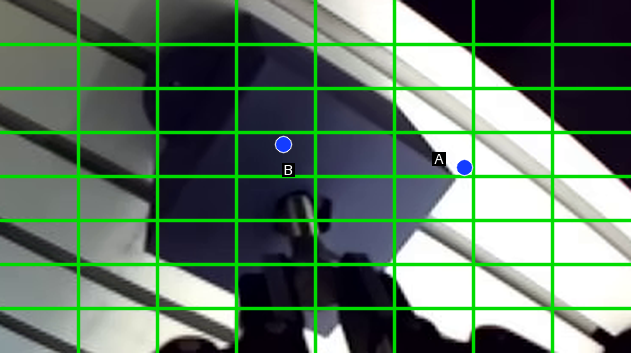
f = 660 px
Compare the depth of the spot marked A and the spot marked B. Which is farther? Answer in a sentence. Ranking the spot marked A and the spot marked B by depth, the farther comes out as the spot marked A.
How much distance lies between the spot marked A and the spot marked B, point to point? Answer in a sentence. Measured in 3D, the distance from the spot marked A to the spot marked B is 12.4 centimetres.
